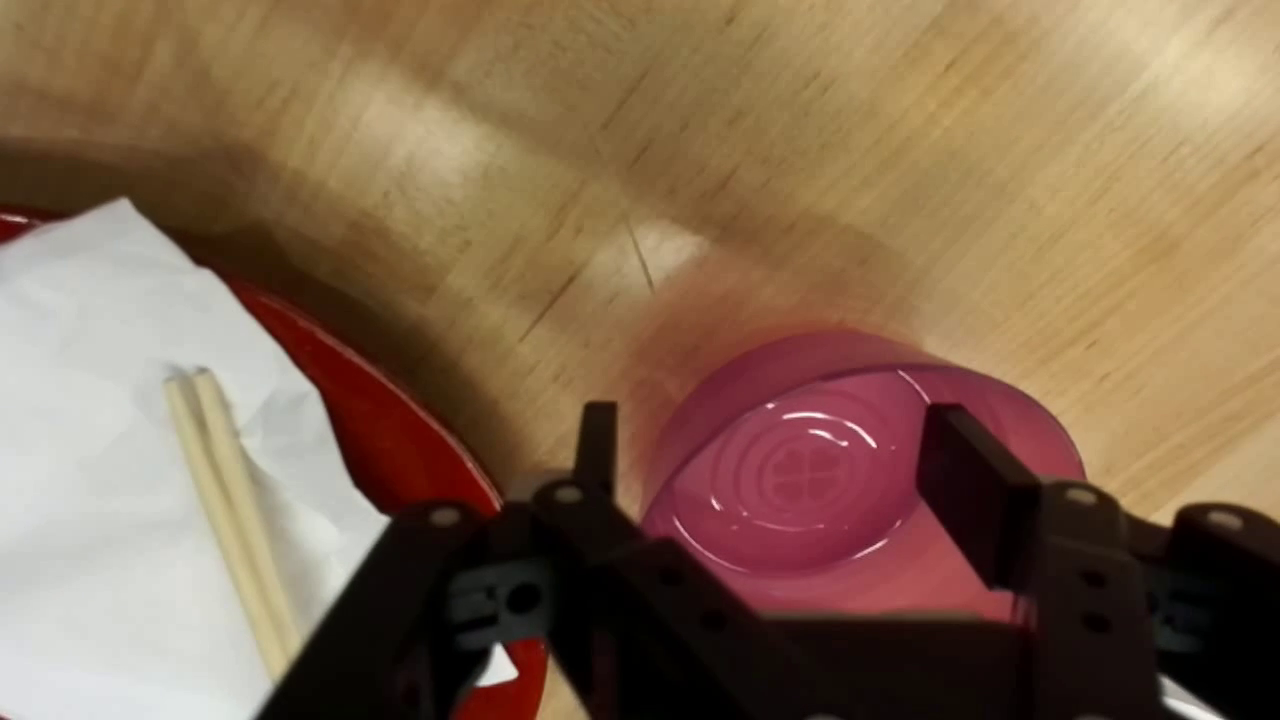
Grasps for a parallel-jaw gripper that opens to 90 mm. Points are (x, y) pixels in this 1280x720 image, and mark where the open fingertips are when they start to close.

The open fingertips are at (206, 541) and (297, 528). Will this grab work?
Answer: Yes

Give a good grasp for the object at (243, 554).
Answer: [[190, 536], [315, 530]]

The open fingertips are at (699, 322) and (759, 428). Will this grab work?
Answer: Yes

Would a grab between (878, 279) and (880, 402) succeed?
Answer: Yes

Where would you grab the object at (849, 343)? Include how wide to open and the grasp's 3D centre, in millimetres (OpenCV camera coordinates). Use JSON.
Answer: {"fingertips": [[882, 395], [903, 295]], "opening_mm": 31, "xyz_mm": [69, -4, 201]}

